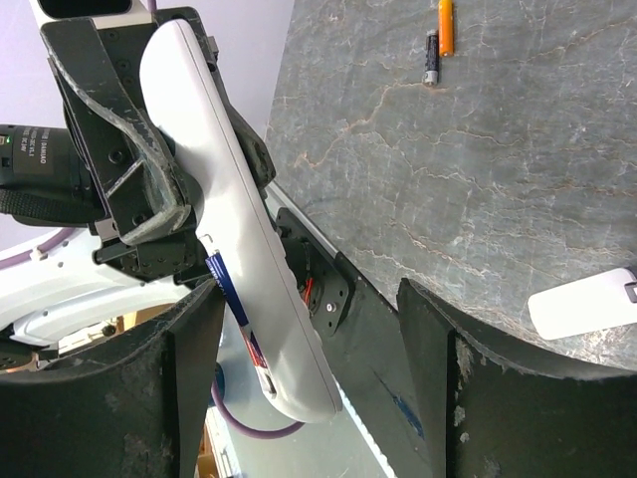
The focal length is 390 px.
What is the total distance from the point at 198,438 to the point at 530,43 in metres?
0.28

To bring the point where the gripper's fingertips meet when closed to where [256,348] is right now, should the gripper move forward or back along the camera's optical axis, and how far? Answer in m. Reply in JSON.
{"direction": "back", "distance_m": 0.020}

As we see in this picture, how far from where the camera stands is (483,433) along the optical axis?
0.07m

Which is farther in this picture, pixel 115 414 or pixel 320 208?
pixel 320 208

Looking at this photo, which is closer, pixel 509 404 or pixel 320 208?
pixel 509 404

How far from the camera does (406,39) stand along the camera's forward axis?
0.34 metres

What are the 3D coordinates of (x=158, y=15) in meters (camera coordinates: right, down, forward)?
(-0.074, -0.105, 0.180)

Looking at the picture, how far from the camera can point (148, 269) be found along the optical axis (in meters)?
0.32

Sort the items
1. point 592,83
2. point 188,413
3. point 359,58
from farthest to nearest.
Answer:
point 359,58
point 592,83
point 188,413

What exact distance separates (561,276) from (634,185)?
0.195 ft

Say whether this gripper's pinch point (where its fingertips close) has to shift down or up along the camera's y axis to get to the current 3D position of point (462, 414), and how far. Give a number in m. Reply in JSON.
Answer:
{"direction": "down", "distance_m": 0.021}

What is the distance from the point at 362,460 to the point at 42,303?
0.34 metres

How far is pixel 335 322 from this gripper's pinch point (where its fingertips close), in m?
0.27

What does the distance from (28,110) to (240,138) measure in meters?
0.57

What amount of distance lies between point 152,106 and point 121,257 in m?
0.21

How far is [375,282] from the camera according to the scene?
371 millimetres

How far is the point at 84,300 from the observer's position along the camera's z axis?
0.38 metres

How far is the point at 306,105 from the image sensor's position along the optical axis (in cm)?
50.7

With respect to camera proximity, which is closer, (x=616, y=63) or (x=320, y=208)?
(x=616, y=63)

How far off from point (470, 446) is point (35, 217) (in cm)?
27.3

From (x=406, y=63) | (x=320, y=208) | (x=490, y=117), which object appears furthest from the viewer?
(x=320, y=208)

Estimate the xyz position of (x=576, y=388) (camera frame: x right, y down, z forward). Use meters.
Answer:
(0.033, 0.019, 0.048)

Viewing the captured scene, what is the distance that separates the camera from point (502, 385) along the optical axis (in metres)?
0.07

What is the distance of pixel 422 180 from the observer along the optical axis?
32.2cm

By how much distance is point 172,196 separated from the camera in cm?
11.3

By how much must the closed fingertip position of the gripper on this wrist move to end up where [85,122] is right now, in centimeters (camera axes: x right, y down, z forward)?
(-10.0, -7.0, 2.1)

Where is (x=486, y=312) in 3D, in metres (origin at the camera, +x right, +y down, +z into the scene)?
(0.116, 0.050, 0.266)
